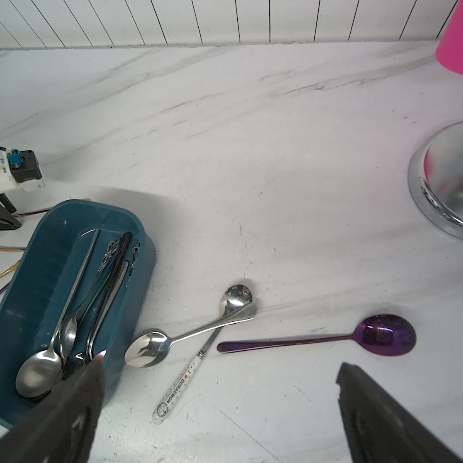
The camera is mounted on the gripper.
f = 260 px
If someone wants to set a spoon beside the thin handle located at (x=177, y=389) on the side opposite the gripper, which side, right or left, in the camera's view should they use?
left
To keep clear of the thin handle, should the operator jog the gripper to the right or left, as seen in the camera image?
right
